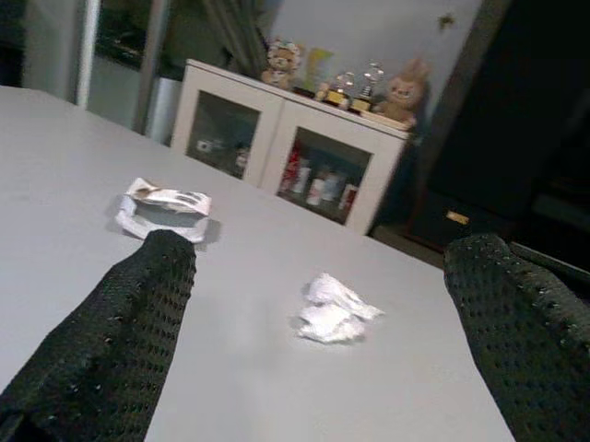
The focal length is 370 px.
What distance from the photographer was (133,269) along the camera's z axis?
74 mm

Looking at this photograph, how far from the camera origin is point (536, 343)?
0.067m

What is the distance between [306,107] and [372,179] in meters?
0.269

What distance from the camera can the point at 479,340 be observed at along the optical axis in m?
0.085

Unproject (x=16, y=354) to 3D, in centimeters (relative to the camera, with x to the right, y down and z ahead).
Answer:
(-17.8, 8.6, 23.5)

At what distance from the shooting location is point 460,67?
3.460ft

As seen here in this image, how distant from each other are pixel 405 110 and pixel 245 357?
3.463 ft

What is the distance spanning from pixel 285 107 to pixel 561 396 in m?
1.042

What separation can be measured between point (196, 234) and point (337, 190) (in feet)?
2.345

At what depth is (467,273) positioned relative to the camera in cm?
9.0

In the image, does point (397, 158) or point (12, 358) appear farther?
point (397, 158)

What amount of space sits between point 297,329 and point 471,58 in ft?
3.089

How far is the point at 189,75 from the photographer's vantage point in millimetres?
1119

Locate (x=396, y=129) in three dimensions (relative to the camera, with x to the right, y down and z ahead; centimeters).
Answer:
(26.3, -23.3, 97.7)

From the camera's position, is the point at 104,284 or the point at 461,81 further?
the point at 461,81

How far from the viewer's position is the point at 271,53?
49.35 inches

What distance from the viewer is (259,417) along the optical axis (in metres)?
0.250

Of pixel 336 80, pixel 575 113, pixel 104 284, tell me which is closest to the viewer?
pixel 104 284

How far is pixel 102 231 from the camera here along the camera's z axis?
0.398 meters

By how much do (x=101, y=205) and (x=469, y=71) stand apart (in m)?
0.909

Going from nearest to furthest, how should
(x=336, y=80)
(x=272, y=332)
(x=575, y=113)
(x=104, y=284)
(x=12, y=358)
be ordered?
(x=104, y=284) < (x=12, y=358) < (x=272, y=332) < (x=575, y=113) < (x=336, y=80)

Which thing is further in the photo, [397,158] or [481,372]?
[397,158]

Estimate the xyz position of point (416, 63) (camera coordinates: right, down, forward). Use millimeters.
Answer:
(375, -484, 1162)
